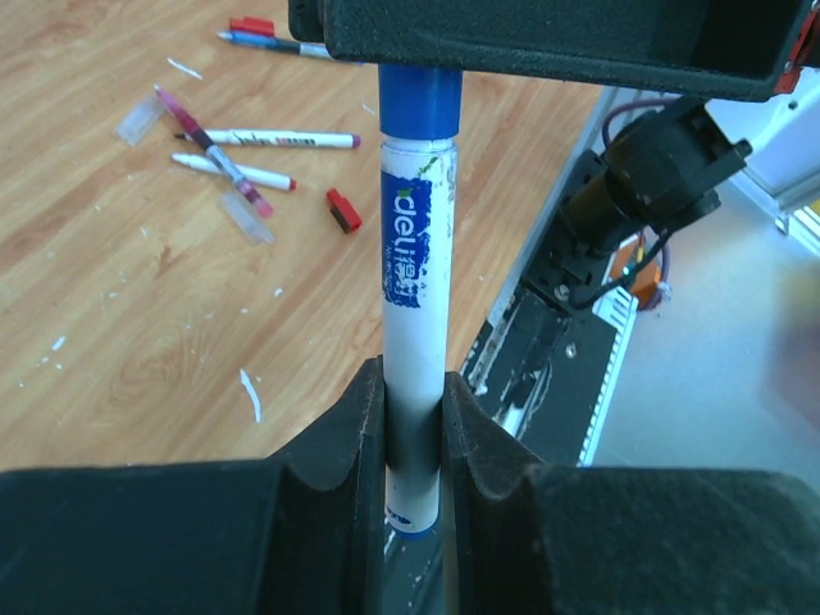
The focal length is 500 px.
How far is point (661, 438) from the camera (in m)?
0.429
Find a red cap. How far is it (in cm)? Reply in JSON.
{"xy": [342, 210], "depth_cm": 36.5}
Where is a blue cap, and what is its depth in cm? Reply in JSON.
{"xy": [419, 99], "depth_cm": 8.2}
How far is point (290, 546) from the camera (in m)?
0.046
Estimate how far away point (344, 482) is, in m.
0.066
